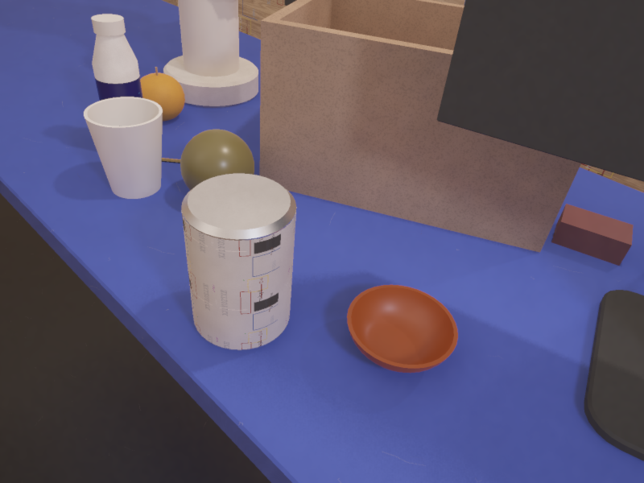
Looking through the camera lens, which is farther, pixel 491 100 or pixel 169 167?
pixel 169 167

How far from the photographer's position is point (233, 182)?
0.335 metres

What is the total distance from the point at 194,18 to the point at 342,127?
31.0 centimetres

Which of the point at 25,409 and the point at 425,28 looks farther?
the point at 25,409

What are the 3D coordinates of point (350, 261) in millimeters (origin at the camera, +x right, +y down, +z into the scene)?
(26, 18, 451)

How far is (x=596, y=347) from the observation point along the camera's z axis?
0.381 metres

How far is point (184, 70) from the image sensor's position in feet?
2.291

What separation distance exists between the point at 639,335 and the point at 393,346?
20.2cm

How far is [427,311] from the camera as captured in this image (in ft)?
1.269

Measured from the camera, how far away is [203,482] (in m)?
1.098

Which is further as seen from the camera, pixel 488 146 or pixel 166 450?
pixel 166 450

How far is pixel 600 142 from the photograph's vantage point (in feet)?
1.012

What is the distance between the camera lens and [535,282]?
1.474ft

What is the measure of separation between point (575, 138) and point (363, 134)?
20.3cm

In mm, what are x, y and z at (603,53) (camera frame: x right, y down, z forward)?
(163, -109, 284)

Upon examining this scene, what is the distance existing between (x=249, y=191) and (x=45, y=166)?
330 mm

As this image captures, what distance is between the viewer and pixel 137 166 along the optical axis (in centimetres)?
47.5
